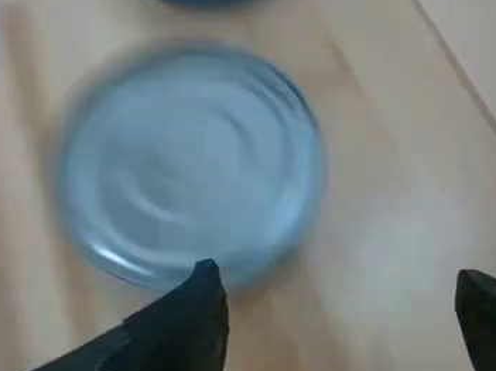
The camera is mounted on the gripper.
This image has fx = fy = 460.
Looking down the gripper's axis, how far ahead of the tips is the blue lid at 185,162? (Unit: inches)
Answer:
1.7 inches
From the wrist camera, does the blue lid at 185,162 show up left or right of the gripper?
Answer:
Left
